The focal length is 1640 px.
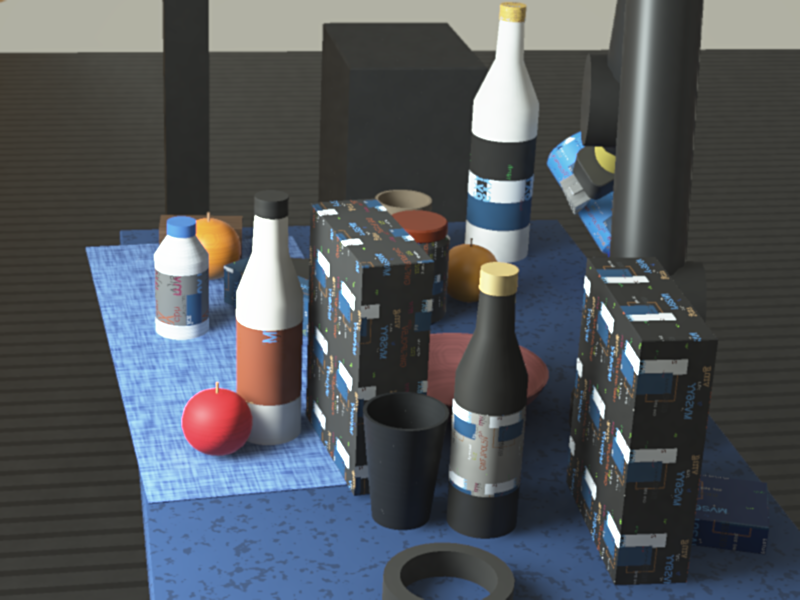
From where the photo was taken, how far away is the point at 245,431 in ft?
4.807

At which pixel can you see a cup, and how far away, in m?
(403, 456), 1.344 m

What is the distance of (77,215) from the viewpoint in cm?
446.0

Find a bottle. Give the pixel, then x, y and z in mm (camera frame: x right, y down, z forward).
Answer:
(503, 147), at (119, -176, 1897)

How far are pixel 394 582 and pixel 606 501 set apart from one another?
0.636 ft

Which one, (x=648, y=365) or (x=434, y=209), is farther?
(x=434, y=209)

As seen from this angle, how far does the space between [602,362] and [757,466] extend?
2.062m

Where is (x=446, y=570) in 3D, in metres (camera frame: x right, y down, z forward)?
(0.037, 0.216, 1.315)

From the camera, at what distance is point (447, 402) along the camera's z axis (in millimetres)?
1596

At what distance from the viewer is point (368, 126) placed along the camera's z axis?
3137 mm

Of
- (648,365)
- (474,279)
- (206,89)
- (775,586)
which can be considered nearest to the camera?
(648,365)

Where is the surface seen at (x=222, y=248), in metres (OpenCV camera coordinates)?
(-0.197, -0.057, 1.826)

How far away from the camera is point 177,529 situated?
53.79 inches

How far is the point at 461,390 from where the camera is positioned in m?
1.335

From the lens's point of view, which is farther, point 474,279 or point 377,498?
point 474,279

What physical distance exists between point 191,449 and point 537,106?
649 millimetres

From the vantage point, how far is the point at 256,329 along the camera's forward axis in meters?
1.461

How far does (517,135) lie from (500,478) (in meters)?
0.639

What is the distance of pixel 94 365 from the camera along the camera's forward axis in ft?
11.823
